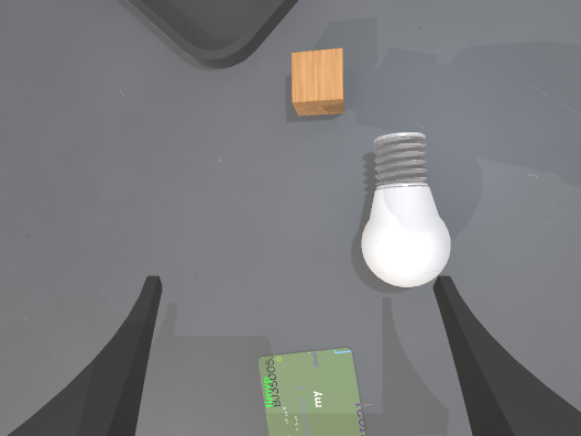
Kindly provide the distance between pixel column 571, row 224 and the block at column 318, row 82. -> 14.8 cm.
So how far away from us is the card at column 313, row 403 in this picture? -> 22.6 cm.
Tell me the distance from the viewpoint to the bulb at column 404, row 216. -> 18.5 cm.
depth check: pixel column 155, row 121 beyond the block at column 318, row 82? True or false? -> True.
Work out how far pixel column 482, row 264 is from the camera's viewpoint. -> 21.4 cm.
